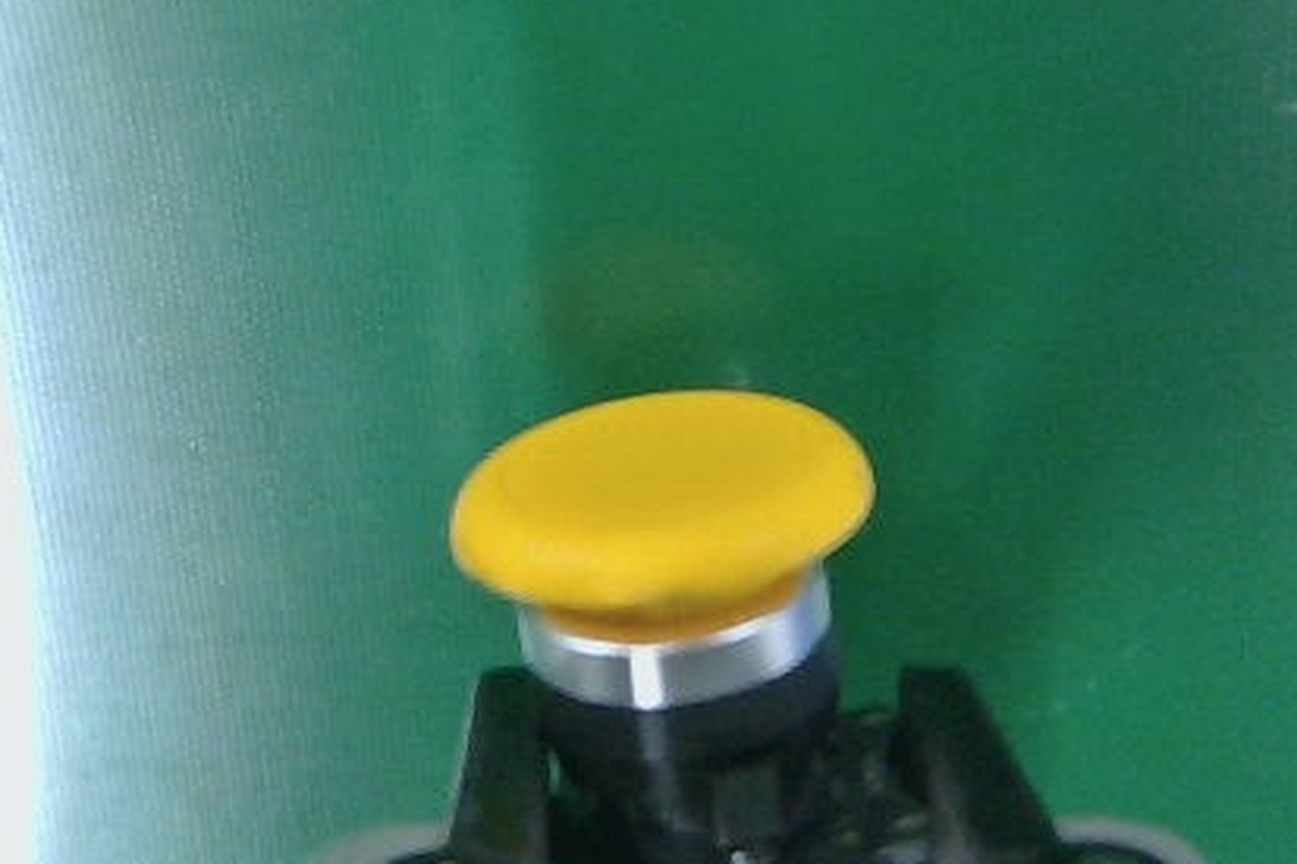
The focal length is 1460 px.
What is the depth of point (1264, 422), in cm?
17.5
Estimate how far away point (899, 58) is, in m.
0.165
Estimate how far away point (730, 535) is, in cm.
13.9
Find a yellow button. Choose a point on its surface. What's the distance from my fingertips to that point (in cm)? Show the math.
Where the fingertips would meet: pixel (723, 758), depth ≈ 16.0 cm
Yellow button: pixel (654, 516), depth ≈ 14.2 cm
Ahead = object depth − fingertip depth = 14.2 − 16.0 = -1.8 cm
Right of the fingertips ≈ -0.8 cm
Down from the fingertips ≈ -3.0 cm
Total distance = √(ahead² + right² + down²) = √((-1.8)² + (-0.8)² + (-3.0)²) = 3.6 cm
